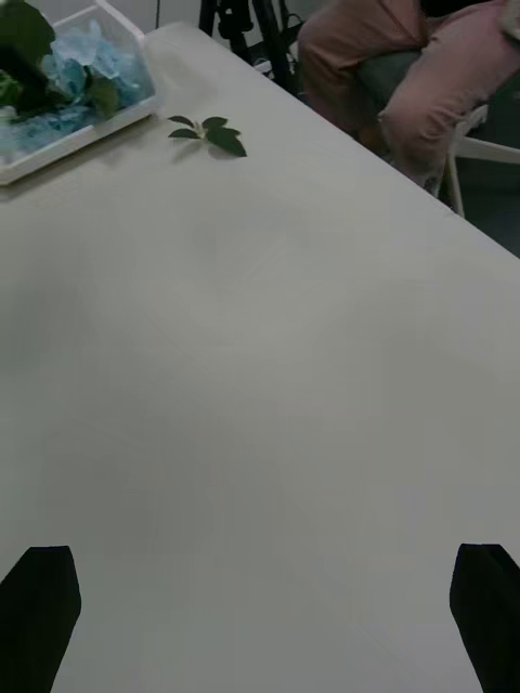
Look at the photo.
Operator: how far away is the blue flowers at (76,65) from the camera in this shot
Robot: approximately 685 mm
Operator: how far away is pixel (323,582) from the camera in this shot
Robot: approximately 325 mm
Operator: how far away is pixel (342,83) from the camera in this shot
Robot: approximately 1262 mm
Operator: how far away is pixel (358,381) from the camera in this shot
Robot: approximately 408 mm
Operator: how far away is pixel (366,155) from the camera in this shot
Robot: approximately 588 mm
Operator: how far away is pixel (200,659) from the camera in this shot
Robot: approximately 313 mm
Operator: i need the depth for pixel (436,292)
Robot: approximately 445 mm
